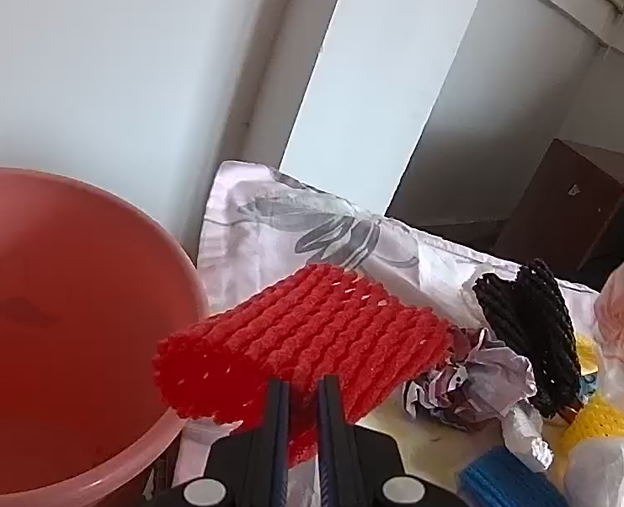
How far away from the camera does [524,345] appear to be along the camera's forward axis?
0.976 ft

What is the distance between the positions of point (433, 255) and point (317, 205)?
10.6 centimetres

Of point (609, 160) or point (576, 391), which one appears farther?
point (609, 160)

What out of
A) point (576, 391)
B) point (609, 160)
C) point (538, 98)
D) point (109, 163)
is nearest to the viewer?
point (576, 391)

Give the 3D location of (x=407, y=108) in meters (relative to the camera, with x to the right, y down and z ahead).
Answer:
(0.153, -0.233, 0.803)

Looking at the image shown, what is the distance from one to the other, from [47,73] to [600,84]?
64.11 inches

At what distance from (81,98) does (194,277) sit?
1.554 feet

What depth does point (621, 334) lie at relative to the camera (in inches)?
7.21

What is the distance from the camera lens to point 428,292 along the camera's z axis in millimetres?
398

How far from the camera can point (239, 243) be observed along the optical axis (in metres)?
0.356

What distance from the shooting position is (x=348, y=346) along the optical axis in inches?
5.71

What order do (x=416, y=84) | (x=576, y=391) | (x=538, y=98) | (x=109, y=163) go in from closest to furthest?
(x=576, y=391) → (x=109, y=163) → (x=416, y=84) → (x=538, y=98)

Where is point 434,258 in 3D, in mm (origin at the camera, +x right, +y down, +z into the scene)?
(103, 4, 427)

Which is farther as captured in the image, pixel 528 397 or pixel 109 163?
pixel 109 163

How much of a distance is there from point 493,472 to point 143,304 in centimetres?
22.2

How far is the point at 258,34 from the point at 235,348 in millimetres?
662

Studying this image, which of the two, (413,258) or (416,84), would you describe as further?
(416,84)

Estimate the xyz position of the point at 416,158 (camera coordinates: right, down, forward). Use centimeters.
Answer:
(26.9, -24.4, 130.8)

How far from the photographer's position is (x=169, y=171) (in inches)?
30.22

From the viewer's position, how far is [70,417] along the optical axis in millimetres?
361

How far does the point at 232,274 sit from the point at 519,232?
0.804 metres

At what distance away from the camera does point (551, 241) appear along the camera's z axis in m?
0.932

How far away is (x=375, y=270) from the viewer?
1.279 ft
